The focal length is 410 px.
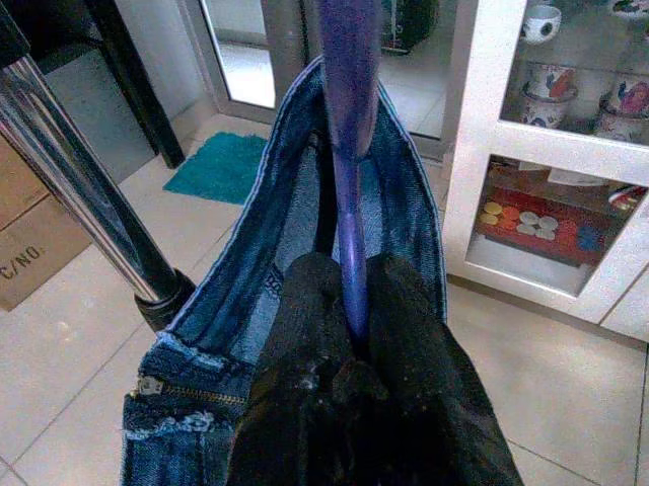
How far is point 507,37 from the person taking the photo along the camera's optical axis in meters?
0.56

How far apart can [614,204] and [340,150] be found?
789mm

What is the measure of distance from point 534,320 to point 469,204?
0.33m

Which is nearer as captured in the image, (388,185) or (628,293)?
(388,185)

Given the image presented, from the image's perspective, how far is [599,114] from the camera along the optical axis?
646 millimetres

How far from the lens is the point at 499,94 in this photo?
61.6 centimetres

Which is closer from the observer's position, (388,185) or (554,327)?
(388,185)

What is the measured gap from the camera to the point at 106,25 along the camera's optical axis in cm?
110.2

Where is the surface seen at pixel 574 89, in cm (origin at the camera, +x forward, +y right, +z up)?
(63.5, 39.2, 23.1)

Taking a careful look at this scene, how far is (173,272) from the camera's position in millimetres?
182

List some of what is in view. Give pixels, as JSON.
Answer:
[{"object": "purple hanger", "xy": [347, 152]}]

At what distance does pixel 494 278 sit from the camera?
0.90 metres

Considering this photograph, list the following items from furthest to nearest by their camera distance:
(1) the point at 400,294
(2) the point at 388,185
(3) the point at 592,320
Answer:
(3) the point at 592,320 > (2) the point at 388,185 > (1) the point at 400,294

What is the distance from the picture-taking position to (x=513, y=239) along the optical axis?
90.3 cm

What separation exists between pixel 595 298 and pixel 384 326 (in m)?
0.90

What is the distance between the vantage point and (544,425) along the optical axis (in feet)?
2.55

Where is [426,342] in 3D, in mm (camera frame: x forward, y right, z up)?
(64, 16, -16)

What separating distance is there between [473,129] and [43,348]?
43.15 inches
